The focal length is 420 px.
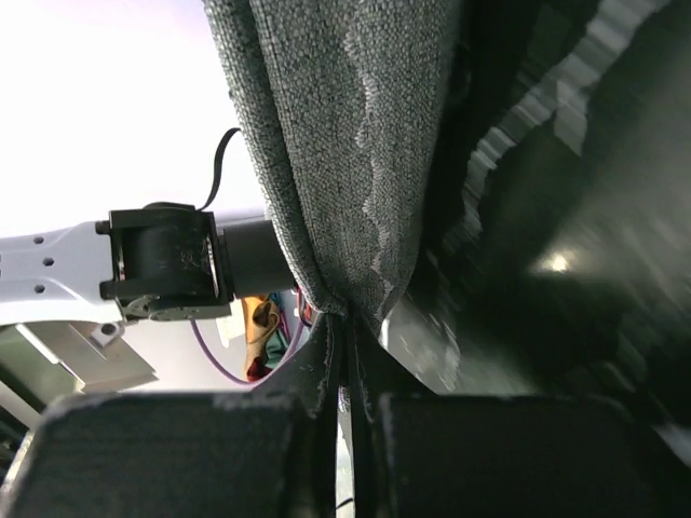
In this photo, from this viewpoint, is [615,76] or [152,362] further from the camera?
[152,362]

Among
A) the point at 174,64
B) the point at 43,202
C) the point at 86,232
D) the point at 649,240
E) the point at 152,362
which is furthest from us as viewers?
the point at 152,362

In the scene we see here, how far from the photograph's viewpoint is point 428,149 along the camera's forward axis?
3.98 inches

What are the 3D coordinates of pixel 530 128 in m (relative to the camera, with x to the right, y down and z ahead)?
(0.038, -0.028, 0.089)

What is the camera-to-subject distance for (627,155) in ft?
0.224

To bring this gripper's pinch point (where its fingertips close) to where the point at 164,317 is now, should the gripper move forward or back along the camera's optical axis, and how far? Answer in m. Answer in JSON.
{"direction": "forward", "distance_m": 0.174}

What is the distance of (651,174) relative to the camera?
6.5 centimetres

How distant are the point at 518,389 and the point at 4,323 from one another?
0.337m

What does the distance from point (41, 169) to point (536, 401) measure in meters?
0.687

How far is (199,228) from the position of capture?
1.073 ft

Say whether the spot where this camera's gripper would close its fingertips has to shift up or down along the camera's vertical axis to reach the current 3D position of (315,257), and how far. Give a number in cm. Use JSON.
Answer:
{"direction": "up", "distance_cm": 2.1}

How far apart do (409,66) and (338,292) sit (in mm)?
68

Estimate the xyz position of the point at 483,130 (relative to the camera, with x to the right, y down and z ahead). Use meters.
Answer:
(0.033, -0.033, 0.105)

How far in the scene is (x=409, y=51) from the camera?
0.268 feet

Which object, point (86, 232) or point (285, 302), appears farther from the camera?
point (285, 302)

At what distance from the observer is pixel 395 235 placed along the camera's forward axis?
0.118 meters

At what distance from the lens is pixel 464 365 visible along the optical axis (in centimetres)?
13.4

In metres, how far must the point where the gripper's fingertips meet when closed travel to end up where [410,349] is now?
0.043

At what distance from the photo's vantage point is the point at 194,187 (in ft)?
2.145

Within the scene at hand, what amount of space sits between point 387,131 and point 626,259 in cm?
5.4

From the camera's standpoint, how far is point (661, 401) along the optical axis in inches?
2.75

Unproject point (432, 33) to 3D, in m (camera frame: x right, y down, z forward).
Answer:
(0.016, -0.044, 0.080)

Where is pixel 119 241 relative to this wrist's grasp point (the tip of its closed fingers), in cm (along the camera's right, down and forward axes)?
(-16.3, -3.5, 15.1)

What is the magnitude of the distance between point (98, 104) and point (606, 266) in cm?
60.5

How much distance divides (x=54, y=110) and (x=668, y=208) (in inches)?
24.85

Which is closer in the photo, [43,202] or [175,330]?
[43,202]

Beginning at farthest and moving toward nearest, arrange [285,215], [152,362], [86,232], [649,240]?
[152,362] > [86,232] > [285,215] > [649,240]
